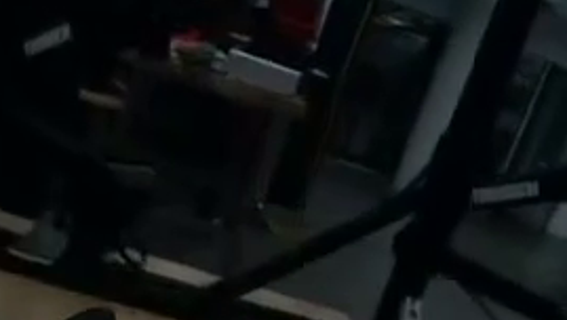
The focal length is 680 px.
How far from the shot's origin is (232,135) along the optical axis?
3.405 meters

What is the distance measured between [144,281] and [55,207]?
0.734 ft

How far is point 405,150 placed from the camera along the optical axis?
5226mm

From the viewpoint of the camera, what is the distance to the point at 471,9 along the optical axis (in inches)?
203.53

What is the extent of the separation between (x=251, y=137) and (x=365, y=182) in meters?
1.910

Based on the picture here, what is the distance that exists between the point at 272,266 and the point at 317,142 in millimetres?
3934

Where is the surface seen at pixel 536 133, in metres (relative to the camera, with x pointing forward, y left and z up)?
(5.084, -1.862, 0.187)

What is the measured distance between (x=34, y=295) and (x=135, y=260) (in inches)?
5.65

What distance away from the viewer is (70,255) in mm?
785

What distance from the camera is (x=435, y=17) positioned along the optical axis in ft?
16.906

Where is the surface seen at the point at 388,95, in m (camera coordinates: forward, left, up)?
(5.139, -0.778, 0.467)

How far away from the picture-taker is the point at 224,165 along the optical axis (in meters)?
3.478

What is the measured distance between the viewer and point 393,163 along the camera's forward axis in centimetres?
523.5

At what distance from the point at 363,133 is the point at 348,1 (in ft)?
3.159

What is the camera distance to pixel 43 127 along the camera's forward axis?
794 mm

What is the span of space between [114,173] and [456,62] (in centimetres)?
473.6

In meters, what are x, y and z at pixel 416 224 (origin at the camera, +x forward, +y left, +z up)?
(0.791, -0.153, -0.075)

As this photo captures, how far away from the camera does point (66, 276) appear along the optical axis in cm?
76.6
